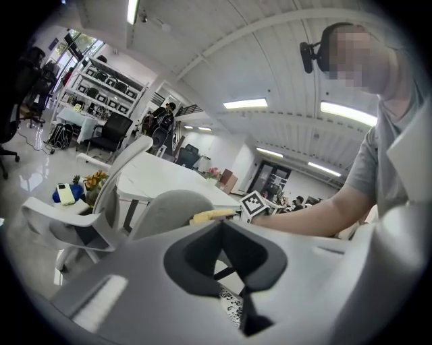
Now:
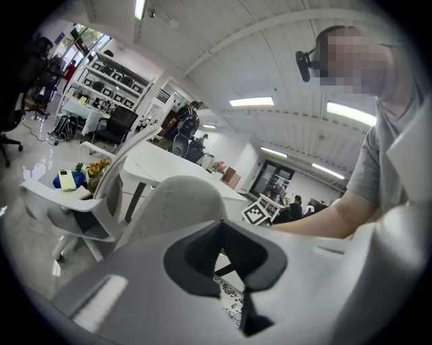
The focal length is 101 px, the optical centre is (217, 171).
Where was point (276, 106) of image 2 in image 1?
[270, 107]
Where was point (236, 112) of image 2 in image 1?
[231, 114]
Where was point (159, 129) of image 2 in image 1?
[151, 143]
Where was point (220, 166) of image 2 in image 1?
[214, 172]
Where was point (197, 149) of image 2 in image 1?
[193, 153]
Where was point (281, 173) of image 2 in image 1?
[278, 172]
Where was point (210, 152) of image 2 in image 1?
[206, 155]
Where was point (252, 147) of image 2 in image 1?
[248, 148]
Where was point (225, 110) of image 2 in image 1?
[220, 113]
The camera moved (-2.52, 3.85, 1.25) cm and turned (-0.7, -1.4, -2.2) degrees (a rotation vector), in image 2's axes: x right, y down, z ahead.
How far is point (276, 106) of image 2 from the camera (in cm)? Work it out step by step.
In image 1: (270, 107)
Lens distortion: too large to triangulate
Estimated depth ~ 211.2 cm
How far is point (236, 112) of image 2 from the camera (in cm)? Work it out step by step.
In image 1: (231, 114)
Lens distortion: too large to triangulate
Estimated depth ~ 321.5 cm
